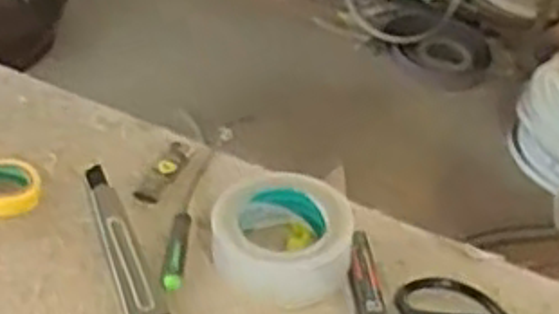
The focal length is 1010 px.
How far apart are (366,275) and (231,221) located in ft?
0.405

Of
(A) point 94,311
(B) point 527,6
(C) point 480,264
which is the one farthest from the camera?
(B) point 527,6

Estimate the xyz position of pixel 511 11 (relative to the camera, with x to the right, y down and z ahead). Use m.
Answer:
(0.614, -0.386, 2.652)

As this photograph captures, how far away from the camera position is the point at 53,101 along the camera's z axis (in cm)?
100.0

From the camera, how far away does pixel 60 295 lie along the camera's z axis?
801 mm

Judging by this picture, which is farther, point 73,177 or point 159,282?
point 73,177

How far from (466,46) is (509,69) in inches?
5.43

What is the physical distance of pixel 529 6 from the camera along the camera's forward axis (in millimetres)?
2665

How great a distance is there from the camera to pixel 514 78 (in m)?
2.628

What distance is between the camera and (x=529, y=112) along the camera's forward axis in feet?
7.834

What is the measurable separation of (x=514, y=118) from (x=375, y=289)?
1.719m

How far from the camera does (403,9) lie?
9.189 ft

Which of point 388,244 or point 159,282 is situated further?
point 388,244

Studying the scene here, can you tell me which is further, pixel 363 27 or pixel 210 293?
pixel 363 27

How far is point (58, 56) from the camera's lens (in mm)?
2840

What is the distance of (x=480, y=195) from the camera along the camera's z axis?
2.535 metres

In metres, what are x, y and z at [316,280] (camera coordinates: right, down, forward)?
(0.030, 0.100, 0.817)

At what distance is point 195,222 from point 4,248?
0.513 feet

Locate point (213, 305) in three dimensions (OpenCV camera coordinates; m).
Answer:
(-0.052, 0.118, 0.808)

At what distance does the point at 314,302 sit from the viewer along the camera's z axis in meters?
0.815

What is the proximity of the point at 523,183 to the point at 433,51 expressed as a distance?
1.513 ft

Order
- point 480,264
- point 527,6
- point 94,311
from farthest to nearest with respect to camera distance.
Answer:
point 527,6
point 480,264
point 94,311

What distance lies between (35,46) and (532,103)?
3.847 feet
